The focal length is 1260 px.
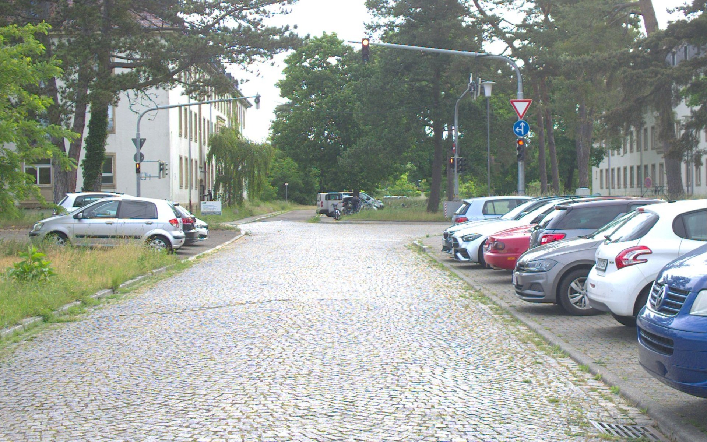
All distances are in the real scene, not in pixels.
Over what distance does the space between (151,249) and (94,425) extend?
19860 mm

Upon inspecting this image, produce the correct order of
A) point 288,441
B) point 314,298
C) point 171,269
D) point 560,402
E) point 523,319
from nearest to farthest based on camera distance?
1. point 288,441
2. point 560,402
3. point 523,319
4. point 314,298
5. point 171,269

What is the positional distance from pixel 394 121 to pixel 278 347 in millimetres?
62395

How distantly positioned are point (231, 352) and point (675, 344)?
4.98m

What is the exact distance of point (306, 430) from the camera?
27.3 feet

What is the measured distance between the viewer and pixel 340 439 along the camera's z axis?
8.10 metres

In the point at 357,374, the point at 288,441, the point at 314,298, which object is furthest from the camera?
the point at 314,298

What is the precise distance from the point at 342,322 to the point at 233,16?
128ft

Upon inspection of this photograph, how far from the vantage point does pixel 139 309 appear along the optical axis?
57.2 ft

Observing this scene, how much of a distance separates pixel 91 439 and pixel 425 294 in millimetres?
11965

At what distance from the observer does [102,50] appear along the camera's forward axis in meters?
47.9

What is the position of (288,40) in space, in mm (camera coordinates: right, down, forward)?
(-2507, -7011, 50508)

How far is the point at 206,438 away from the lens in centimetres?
802

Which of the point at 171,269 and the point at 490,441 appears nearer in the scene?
the point at 490,441

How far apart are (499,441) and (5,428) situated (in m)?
3.31

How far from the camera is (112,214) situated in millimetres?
31353

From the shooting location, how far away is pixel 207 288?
67.9ft

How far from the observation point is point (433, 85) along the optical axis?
75.2 metres

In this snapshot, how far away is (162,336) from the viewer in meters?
13.9

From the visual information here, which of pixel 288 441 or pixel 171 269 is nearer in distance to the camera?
pixel 288 441

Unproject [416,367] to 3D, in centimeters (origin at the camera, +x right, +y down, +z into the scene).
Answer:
(58, 133, 1121)

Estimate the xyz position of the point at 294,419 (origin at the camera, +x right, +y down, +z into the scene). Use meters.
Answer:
(-0.40, 1.40, 8.75)

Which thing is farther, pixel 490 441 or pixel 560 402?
pixel 560 402
